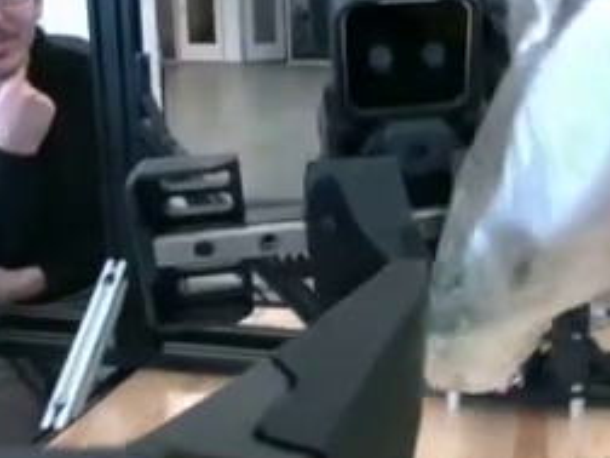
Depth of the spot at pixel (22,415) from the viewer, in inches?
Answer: Close to 29.0 in.
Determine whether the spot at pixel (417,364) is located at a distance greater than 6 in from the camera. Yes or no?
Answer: No
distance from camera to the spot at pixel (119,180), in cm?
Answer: 75.2 cm, roughly.
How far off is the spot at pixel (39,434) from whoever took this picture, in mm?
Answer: Looks like 697 mm.
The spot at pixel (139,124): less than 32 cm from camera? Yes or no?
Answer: No
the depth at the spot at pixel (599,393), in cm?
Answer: It's roughly 65.2 cm from the lens.
